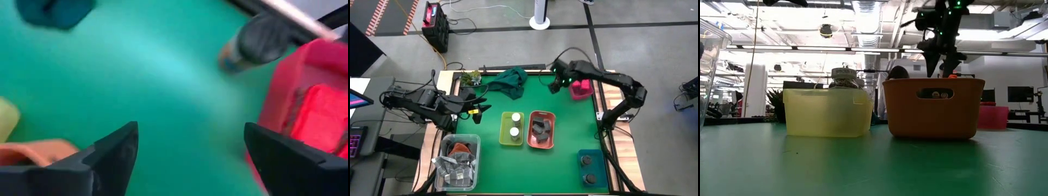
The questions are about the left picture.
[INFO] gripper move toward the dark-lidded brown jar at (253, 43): 6.3cm right, 4.6cm up, 7.9cm forward
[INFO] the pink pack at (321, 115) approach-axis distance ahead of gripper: 7.0cm
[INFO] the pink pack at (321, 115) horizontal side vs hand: Right
